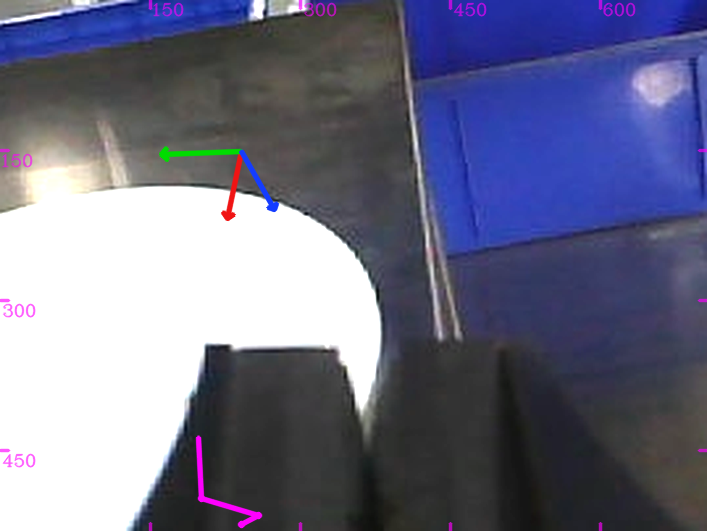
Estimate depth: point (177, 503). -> 9.6 centimeters
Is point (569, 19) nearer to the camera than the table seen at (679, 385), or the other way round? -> The table seen at (679, 385)
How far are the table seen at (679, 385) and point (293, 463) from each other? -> 89.5 centimeters
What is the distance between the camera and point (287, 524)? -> 9.3 centimeters
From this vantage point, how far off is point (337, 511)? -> 9.4 centimeters
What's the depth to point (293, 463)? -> 9.8 centimeters
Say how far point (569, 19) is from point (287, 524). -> 109.7 centimeters
